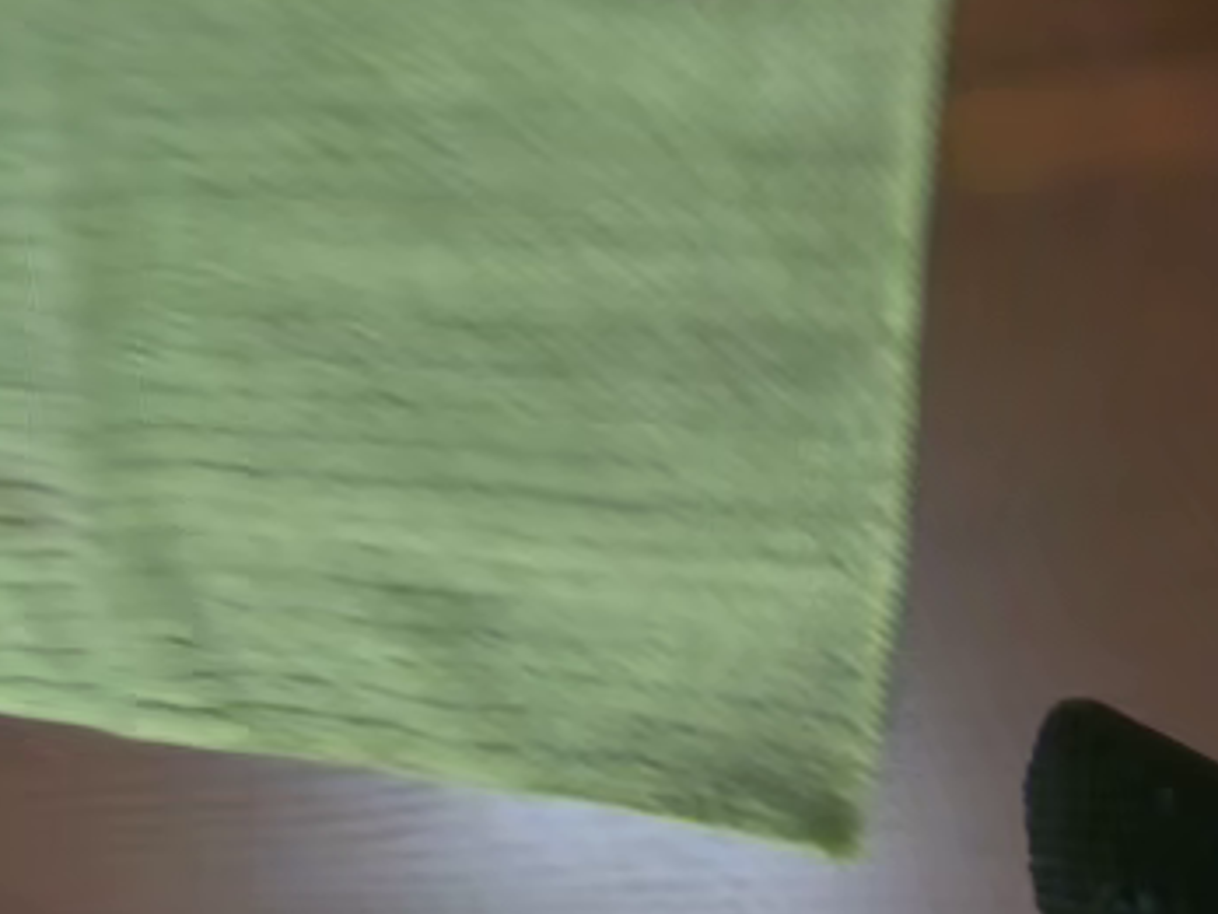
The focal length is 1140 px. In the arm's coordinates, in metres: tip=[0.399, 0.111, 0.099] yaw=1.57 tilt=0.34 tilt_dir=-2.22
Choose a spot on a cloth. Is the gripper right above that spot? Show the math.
Cloth: pixel (211, 274)
Spot straight below the gripper: (639, 444)
Error right in the image ~ -0.080 m
Error up in the image ~ 0.026 m
Image right, in the arm's axes = (cos(yaw), sin(yaw)) = (cos(1.57), sin(1.57)) = (0.001, 1.000)
Image up, in the arm's axes = (-sin(yaw), cos(yaw)) = (-1.000, 0.001)
Move = error right * image right + error up * image up = -0.080 * (0.001, 1.000) + 0.026 * (-1.000, 0.001) = (-0.026, -0.080) m
Target = tip + move = (0.399, 0.111) + (-0.026, -0.080) = (0.373, 0.031) m
Distance to move = sqrt((-0.026)**2 + (-0.080)**2) = 0.084 m
Lined up (within 0.02 m)? 0.084 >= 0.02, so no
